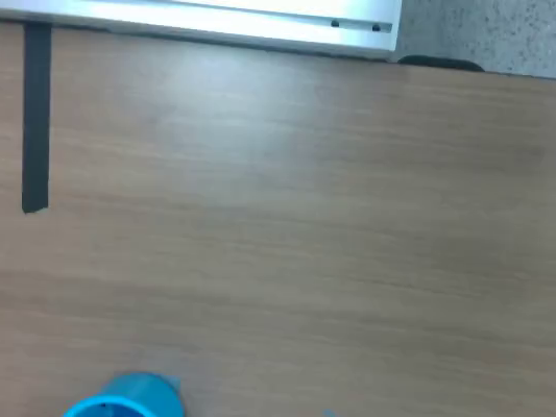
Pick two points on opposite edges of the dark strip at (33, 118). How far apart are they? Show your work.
Physical span ≈ 2.3 cm
Opposite edges: (23, 118), (50, 118)
Span in pixels = 50 − 23 = 27 px
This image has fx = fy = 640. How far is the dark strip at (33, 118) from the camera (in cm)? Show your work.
Depth = focal length × physical span / span in pixels = 640 × 2.3 / 27 = 54.5 cm
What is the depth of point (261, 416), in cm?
58.6
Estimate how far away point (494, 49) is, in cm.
128.2
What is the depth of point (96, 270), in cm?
56.9
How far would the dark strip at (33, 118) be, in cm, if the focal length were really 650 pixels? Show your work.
Depth = focal length × physical span / span in pixels = 650 × 2.3 / 27 = 55.4 cm
